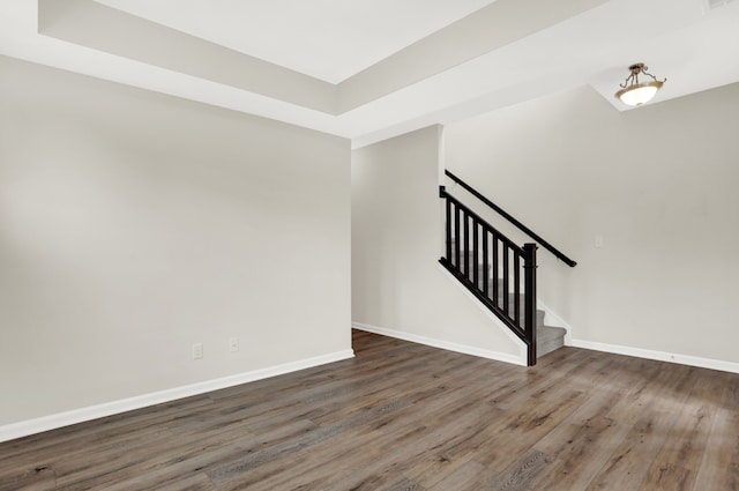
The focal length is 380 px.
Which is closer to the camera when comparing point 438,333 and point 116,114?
point 116,114

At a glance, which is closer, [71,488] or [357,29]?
[71,488]

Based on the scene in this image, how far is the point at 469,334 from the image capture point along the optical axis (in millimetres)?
4148

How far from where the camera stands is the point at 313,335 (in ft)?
12.6

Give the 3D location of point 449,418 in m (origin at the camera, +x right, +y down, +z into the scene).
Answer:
(0.54, 1.17, 2.57)

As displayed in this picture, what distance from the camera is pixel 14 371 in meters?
2.34

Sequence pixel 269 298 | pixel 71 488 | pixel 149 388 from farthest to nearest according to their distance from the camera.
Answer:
pixel 269 298, pixel 149 388, pixel 71 488

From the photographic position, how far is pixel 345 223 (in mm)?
4168

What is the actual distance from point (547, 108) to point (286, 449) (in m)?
4.61

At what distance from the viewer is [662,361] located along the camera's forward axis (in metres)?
3.79

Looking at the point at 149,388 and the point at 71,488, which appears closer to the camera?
the point at 71,488

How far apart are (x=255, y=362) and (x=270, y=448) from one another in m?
1.29

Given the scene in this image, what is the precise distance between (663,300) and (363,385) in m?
3.11

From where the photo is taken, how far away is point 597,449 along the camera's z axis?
2.15 meters

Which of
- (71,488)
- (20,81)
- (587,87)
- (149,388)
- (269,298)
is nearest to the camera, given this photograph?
(71,488)

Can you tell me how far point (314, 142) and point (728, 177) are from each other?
12.7 feet

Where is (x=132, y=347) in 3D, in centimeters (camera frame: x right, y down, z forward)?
(-172, 73, 275)

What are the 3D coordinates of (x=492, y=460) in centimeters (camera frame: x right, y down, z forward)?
(66, 116, 205)

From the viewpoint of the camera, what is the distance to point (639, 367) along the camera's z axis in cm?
360

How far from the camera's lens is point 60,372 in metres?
2.48

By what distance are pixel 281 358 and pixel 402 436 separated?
5.31 ft

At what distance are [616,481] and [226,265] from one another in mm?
2946

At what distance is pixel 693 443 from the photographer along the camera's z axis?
2.21m
